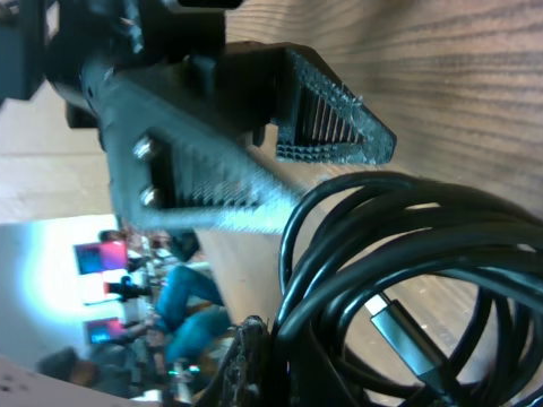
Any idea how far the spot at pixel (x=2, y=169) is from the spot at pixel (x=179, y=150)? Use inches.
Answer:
31.9 inches
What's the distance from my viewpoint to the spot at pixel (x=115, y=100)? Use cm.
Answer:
12.7 centimetres
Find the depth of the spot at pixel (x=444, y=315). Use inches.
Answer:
7.9 inches
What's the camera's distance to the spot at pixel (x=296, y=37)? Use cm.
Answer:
32.8 centimetres
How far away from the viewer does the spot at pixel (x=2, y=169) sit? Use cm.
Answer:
75.9 centimetres
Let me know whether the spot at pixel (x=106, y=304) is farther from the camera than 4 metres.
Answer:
No
